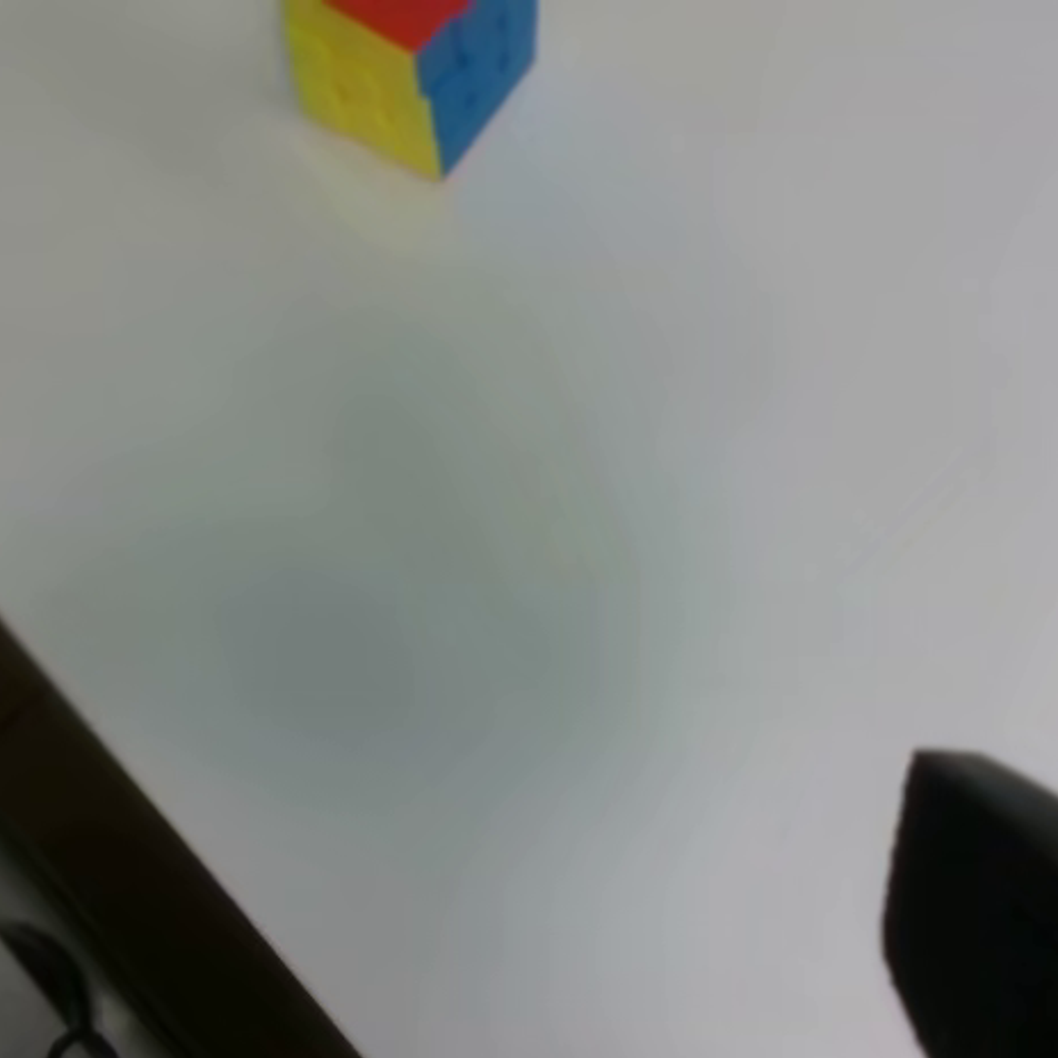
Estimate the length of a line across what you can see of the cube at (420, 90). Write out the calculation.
Physical size ~ 6.4 cm
Edges: (297, 90), (511, 90)
Size in pixels = 511 - 297 = 214 px
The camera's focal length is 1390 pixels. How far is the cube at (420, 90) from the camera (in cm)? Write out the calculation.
Depth = focal length * physical size / size in pixels = 1390 * 6.4 / 214 = 41.6 cm
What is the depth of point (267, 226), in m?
0.419
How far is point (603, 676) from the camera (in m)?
0.363
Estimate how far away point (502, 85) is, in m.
0.423
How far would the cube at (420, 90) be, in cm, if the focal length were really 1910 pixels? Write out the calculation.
Depth = focal length * physical size / size in pixels = 1910 * 6.4 / 214 = 57.1 cm
